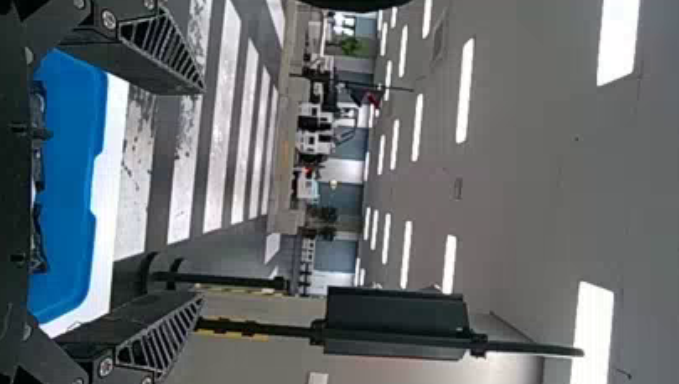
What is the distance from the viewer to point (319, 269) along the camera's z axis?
10.86 m

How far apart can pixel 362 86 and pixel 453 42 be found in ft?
6.96

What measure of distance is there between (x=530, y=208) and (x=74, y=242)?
3.00 m

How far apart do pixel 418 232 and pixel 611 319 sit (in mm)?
4124

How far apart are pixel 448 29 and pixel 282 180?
4.10 meters

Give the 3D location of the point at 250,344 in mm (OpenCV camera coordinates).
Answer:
(-599, 1030, 2426)

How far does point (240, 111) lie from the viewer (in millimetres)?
4201

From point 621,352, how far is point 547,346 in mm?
434

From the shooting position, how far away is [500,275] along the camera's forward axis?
3.20 m

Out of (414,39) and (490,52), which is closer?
(490,52)

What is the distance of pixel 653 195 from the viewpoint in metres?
1.75

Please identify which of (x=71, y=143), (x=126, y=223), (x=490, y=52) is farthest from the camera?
(x=490, y=52)

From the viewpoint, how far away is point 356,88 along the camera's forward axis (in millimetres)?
7105

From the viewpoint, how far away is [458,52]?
5065 millimetres

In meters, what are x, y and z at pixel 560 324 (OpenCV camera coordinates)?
(1.423, 0.854, 2.325)

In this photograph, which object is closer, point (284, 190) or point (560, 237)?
point (560, 237)

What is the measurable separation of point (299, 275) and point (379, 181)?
12.425 feet

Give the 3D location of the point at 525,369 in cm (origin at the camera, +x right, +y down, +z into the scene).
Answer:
(127.0, 121.6, 246.4)

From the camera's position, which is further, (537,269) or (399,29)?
(399,29)

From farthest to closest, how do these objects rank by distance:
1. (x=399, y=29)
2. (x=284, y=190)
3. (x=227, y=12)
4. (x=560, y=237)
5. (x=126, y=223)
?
1. (x=399, y=29)
2. (x=284, y=190)
3. (x=227, y=12)
4. (x=560, y=237)
5. (x=126, y=223)

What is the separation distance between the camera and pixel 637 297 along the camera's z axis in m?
1.77

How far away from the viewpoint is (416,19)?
25.381 ft

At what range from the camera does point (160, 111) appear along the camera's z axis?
229.1 cm
